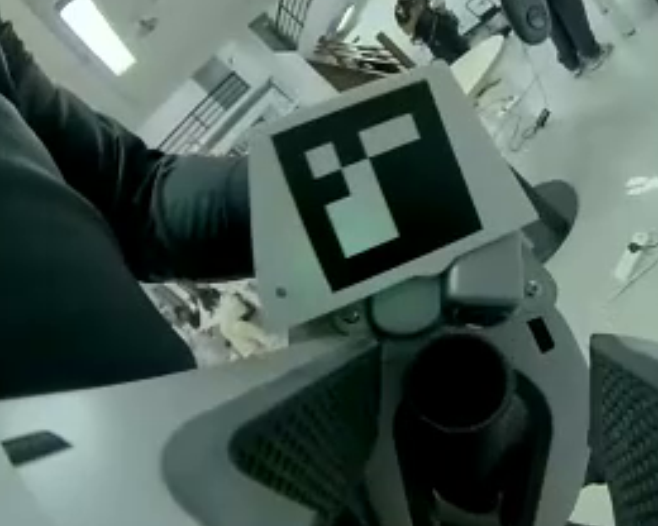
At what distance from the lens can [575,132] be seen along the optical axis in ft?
5.504

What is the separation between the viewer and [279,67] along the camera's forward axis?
14.355ft

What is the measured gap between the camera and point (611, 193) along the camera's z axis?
1221mm

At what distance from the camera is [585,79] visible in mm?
1876

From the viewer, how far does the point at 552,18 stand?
1.717 metres

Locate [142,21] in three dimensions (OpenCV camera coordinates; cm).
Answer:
(-160.3, -172.7, 273.7)

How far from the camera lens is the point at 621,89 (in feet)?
4.816

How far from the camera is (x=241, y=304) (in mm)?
4435

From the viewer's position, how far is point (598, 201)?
127.5 centimetres

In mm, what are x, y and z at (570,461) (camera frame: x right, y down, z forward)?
(81, 81, 124)

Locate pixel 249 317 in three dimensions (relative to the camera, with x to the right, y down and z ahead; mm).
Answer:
(-833, 571, 4368)

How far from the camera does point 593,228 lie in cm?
123.2
